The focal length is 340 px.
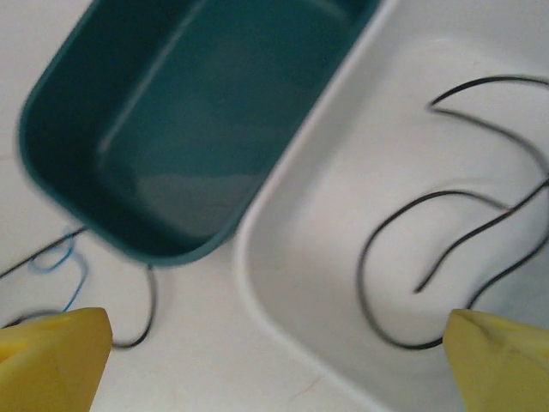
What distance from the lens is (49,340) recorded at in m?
0.072

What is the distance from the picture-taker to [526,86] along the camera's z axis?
0.227 m

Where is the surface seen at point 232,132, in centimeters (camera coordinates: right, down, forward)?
(-3.1, -5.6, 25.8)

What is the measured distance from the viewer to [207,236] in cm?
24.8

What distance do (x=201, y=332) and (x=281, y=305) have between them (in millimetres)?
71

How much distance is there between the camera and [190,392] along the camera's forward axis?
237 mm

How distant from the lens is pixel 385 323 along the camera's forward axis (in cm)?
22.2

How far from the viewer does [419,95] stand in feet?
0.784

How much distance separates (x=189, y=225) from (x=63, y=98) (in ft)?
0.402

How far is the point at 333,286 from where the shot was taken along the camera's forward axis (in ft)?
0.755

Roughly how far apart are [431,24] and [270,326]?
22.1cm

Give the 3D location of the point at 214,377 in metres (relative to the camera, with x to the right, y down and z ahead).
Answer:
(-0.041, 0.121, 0.236)

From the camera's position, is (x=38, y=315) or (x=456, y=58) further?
(x=38, y=315)

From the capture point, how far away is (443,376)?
212mm

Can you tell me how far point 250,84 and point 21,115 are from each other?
0.156 meters

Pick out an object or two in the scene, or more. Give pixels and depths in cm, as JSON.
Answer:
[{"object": "white tray", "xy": [283, 283], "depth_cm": 23.5}]

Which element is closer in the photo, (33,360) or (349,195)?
(33,360)
